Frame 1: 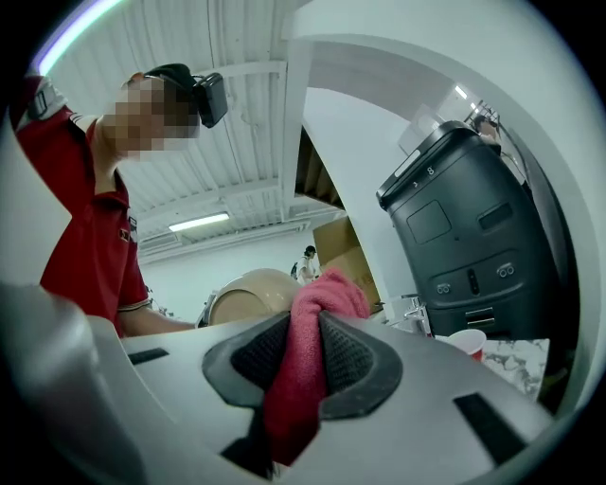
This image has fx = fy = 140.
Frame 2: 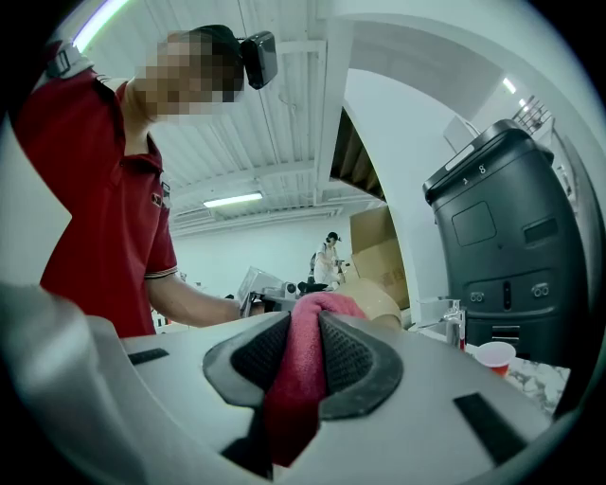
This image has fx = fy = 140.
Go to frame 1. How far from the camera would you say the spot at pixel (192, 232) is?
3.0 m

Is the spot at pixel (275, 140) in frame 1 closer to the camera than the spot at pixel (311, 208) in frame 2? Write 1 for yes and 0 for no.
1

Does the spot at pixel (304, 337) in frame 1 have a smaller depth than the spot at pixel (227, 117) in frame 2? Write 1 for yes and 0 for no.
1

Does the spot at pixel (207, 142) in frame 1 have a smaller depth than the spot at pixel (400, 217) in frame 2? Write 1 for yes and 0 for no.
0

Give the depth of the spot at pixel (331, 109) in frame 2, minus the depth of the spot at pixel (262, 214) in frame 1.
-2.1 m

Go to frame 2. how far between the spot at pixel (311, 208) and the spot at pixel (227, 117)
2.6 m

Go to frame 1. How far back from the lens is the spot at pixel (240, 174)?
2.1 m

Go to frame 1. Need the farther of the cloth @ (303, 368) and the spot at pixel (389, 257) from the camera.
The spot at pixel (389, 257)

